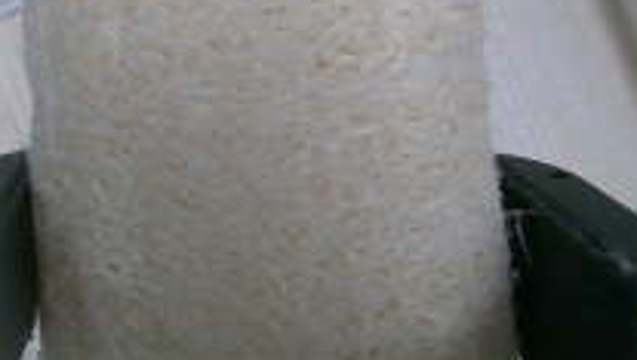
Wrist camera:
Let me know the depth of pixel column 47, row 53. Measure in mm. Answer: Roughly 72 millimetres.
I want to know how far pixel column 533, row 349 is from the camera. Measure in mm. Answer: Roughly 92 millimetres.
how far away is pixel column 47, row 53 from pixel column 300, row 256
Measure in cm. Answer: Roughly 3.7 centimetres.
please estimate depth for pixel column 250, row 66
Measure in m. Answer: Roughly 0.069 metres.
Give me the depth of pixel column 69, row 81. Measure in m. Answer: Roughly 0.071 metres.
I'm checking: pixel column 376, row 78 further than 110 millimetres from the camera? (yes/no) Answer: No.
